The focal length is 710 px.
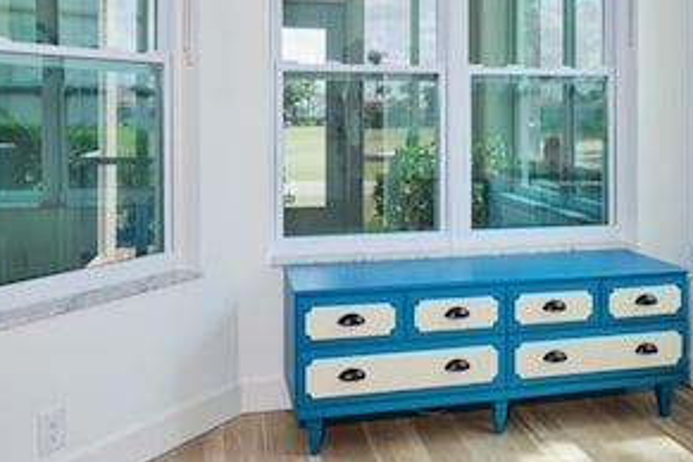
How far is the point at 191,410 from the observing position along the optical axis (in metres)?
2.81

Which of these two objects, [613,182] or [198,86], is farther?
[613,182]

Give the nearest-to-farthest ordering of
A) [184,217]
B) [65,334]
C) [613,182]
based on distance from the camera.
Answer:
[65,334], [184,217], [613,182]

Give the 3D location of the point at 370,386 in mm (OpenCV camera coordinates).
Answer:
(94, 542, 2666)

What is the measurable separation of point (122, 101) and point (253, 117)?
513 millimetres

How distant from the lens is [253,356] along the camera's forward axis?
9.95ft

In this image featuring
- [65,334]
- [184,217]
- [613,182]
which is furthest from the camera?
[613,182]

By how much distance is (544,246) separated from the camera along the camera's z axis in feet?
10.8

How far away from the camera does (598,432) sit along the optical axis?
9.18 ft

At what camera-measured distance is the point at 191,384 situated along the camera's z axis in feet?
9.23

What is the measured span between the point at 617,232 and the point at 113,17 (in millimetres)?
2421

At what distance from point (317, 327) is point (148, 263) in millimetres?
682

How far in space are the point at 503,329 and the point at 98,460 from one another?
4.77ft

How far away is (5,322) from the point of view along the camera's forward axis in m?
2.18

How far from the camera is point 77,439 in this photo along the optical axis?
2443 mm

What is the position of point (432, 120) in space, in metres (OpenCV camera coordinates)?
(0.39, -0.51, 3.16)

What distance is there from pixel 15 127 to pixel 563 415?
2301 millimetres

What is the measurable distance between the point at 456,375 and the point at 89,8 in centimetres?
186

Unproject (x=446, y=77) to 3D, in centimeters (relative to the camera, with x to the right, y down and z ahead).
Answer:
(45, -69, 309)

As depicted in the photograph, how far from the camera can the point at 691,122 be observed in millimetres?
3051

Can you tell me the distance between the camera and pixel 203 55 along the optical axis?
2.68 metres

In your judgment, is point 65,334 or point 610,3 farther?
point 610,3
